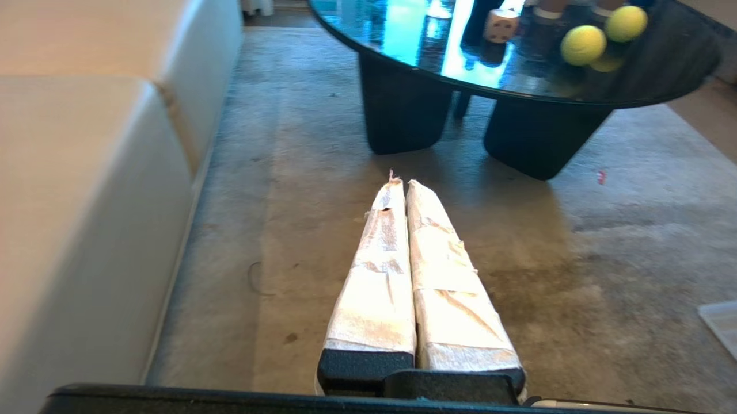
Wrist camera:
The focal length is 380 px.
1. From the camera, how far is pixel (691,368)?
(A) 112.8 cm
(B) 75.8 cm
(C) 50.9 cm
B
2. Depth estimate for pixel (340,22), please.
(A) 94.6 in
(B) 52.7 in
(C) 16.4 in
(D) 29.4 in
D
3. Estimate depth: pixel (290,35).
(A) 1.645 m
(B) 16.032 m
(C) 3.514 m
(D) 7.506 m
A
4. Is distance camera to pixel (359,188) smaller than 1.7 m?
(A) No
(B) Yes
B
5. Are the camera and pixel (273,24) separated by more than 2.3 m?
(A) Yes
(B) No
B
